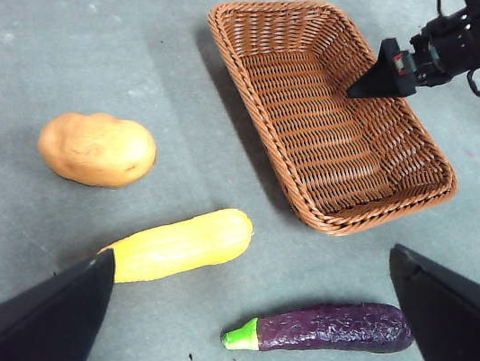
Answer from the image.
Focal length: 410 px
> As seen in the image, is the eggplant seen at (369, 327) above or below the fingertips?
below
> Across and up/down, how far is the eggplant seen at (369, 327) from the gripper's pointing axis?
right: 0.097 meters, down: 0.165 meters
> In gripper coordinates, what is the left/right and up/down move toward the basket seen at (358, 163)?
right: 0.121 meters, down: 0.080 meters
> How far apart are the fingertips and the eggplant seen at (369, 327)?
0.251 meters
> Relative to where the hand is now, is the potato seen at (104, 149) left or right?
left
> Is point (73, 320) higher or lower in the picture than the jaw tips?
lower
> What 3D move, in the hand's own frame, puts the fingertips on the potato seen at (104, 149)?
left: 0.121 meters, down: 0.024 meters, forward: 0.204 meters
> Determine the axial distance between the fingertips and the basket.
0.337 meters
